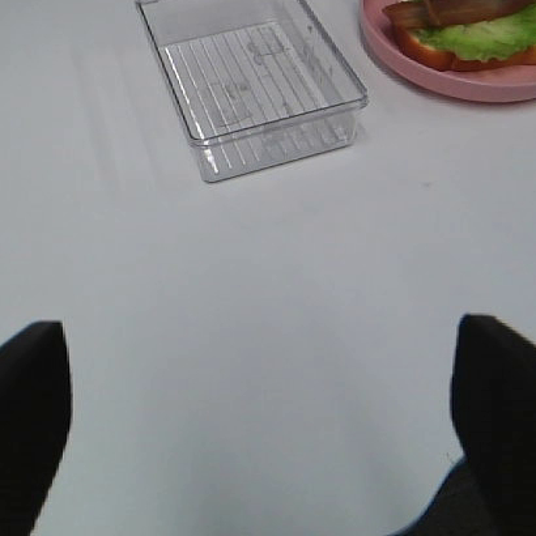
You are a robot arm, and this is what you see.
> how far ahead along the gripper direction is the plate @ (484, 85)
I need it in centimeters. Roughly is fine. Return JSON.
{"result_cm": 39}
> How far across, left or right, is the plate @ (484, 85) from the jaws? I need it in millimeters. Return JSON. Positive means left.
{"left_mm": -178}
